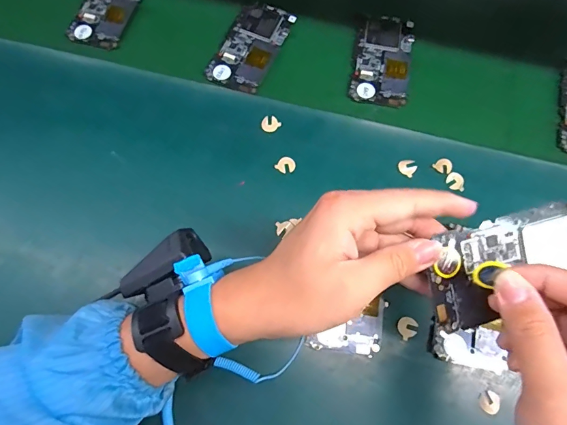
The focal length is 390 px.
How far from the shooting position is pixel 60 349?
0.257 m

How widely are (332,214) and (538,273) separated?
0.117m

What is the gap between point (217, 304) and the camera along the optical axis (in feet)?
0.841

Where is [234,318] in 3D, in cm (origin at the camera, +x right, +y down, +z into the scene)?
(-3.2, 6.8, 25.0)

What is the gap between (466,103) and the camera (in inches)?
16.94

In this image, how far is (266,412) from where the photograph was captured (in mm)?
335

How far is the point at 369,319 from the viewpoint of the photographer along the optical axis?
354 mm

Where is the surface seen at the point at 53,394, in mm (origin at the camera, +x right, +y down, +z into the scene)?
(-144, 113, 245)

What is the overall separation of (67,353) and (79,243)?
0.154m

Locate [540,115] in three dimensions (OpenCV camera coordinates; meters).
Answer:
(0.280, -0.106, 0.428)

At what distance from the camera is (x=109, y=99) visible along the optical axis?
0.418 m

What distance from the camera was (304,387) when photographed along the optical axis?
0.342m

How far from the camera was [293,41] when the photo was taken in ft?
1.526

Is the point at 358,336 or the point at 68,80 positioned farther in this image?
the point at 68,80

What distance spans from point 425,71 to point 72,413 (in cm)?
45.6

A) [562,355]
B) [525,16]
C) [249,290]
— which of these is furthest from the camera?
[525,16]

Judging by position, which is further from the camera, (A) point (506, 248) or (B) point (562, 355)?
(A) point (506, 248)

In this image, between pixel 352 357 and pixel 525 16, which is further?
pixel 525 16

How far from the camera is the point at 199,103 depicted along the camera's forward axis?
0.417 metres

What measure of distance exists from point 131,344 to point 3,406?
9.2cm

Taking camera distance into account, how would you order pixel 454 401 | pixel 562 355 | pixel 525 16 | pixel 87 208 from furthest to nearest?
pixel 525 16
pixel 87 208
pixel 454 401
pixel 562 355

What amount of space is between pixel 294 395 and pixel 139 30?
0.437 metres

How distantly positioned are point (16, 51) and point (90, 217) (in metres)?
0.221
